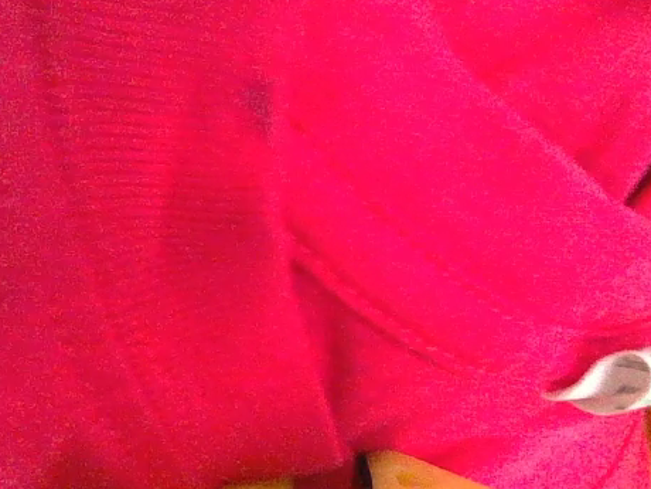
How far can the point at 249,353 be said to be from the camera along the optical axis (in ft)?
0.261

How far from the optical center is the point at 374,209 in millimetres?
87

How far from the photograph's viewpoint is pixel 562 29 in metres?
0.101

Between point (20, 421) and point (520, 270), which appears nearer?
point (20, 421)

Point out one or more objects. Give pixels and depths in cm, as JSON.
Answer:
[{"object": "tag", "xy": [647, 374], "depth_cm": 11.1}]

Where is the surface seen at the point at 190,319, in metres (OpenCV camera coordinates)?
(-0.019, 0.010, 0.076)

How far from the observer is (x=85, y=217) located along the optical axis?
0.067m

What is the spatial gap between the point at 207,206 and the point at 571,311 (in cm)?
7.1

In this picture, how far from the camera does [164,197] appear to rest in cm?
7.3

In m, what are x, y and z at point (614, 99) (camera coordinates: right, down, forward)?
(0.054, -0.027, 0.106)

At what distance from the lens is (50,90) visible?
0.062 m

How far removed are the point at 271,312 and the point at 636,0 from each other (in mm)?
88

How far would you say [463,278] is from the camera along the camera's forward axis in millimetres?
95

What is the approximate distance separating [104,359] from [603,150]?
9.5cm

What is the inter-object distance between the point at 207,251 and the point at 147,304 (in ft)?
0.035

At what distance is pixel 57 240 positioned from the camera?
0.066 metres

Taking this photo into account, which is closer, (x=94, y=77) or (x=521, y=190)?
(x=94, y=77)
